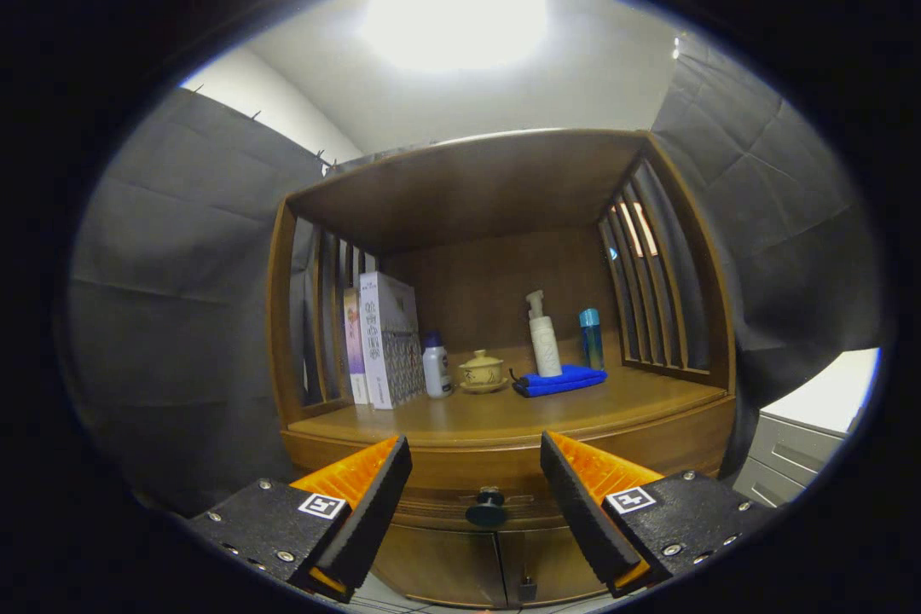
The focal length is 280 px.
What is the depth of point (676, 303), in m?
0.297
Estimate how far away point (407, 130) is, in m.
2.015
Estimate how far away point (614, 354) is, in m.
0.545
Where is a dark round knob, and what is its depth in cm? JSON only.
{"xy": [486, 508], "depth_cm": 19.8}
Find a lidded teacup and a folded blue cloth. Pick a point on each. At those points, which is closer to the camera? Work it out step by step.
Lidded teacup: at (482, 371), depth ~ 46.5 cm
Folded blue cloth: at (558, 380), depth ~ 40.7 cm
Comparison: 40.7 < 46.5
Closer to the camera: folded blue cloth
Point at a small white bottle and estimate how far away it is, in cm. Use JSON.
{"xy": [436, 367], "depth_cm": 46.6}
